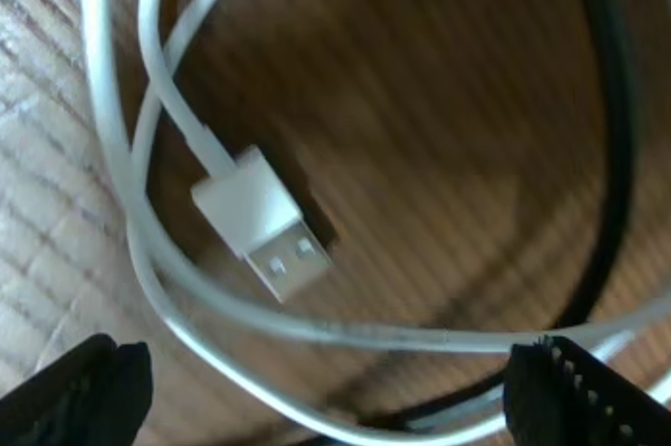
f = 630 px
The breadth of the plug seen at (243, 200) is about 1.4cm.
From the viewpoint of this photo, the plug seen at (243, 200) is 10.9cm away.
